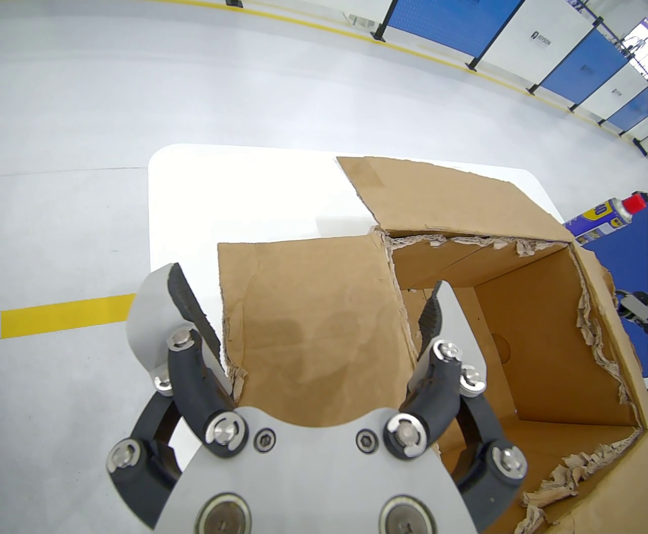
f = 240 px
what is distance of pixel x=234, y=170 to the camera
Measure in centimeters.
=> Somewhere near 36.3 cm.
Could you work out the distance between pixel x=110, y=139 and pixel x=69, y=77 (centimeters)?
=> I'd say 54.9 cm.
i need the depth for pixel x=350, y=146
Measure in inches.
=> I'd say 59.8 in.
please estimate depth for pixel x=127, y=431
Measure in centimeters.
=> It's roughly 71.1 cm from the lens.
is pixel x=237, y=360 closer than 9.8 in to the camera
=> yes
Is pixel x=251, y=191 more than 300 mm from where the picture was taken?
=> yes
